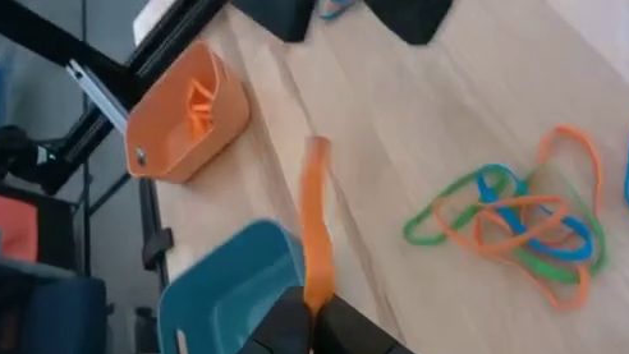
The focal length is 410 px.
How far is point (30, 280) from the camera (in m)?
1.361
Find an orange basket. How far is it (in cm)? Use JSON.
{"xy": [189, 116], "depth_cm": 50.3}
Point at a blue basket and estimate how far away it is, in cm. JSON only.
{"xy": [217, 300], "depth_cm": 39.8}
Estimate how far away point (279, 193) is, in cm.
39.5
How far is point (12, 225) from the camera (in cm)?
217.0
